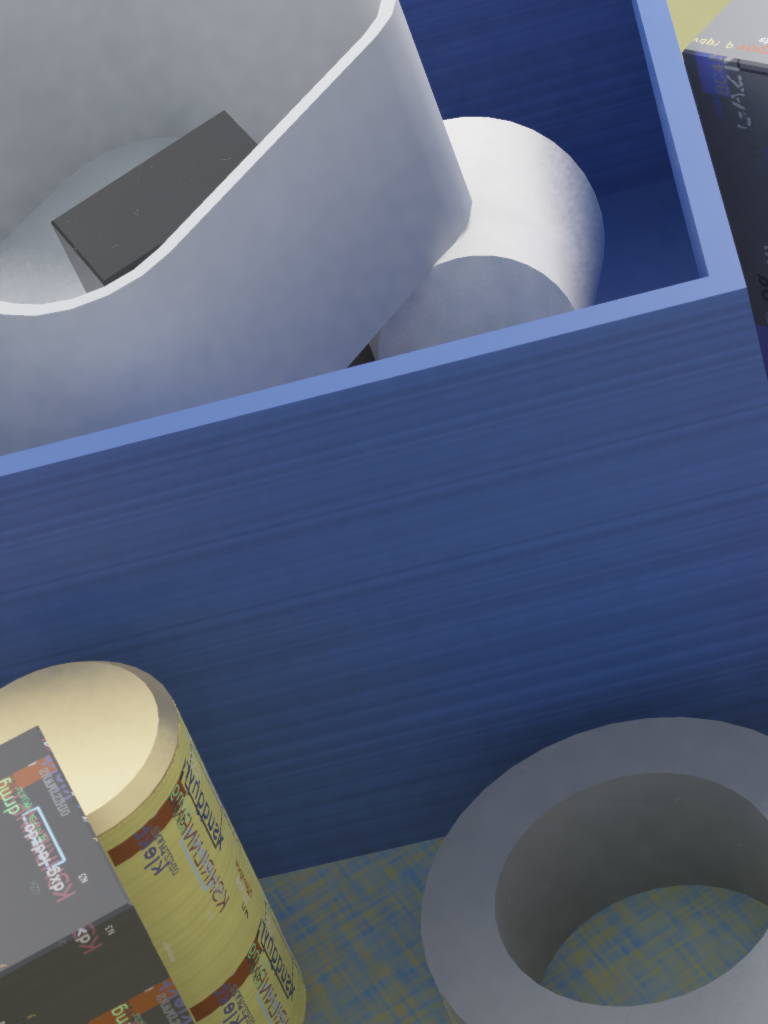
Relative to the camera, point (195, 354) sits at a depth of 704 mm.
Point (403, 349) sits 788 mm from the camera.
The real-world distance between point (403, 349) and point (195, 354) is approximately 102 mm.
The actual distance between point (7, 187) and point (653, 565) is close to 282 mm.
The camera is separated from point (393, 116) by 750 mm.
